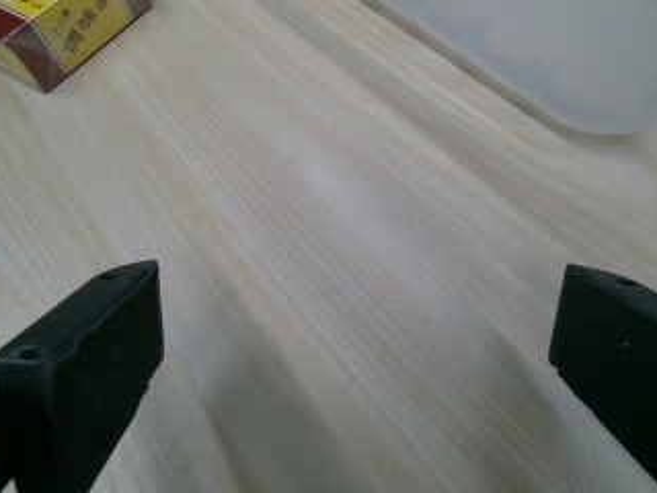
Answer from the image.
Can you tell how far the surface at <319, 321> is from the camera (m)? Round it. Along the camera's viewing axis, the surface at <319, 321> is 0.12 m out.
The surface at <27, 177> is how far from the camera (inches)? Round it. The range from the camera to the surface at <27, 177> is 6 in.
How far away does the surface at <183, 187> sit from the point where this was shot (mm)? Relative to the camera, the surface at <183, 187> sits at a depth of 139 mm.
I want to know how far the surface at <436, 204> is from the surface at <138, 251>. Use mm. The 3D distance between the surface at <436, 204> and the surface at <138, 251> comes to 88 mm.
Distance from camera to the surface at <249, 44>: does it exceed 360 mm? No.
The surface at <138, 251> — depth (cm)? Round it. The range from the camera to the surface at <138, 251> is 13 cm.
